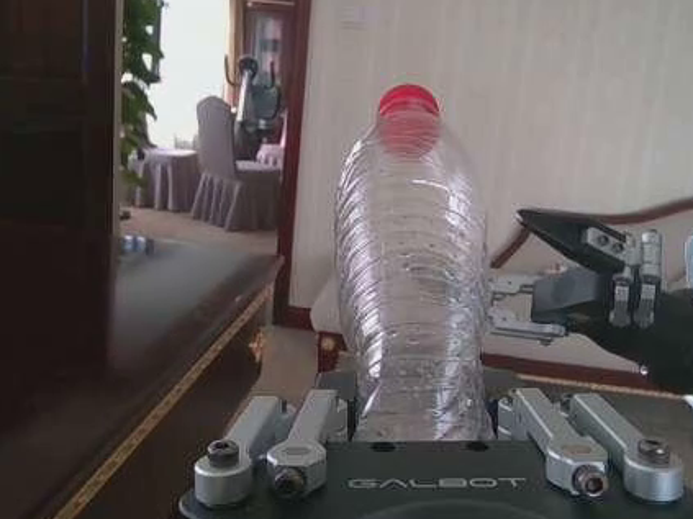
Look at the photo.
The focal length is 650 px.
1. From where the camera is, is point (264, 100) the more distant one compared to point (161, 356)?
Yes.
2. For point (66, 46) and point (110, 221), which is farther from the camera?
Point (110, 221).
3. Which is the far one, point (294, 382) or point (303, 176)?
Point (303, 176).
4. Camera-to-point (410, 2) range (meters)?
Roughly 2.45 m.
5. Between point (264, 100) and point (410, 2), what's the distance (meters)?
Roughly 2.69 m.
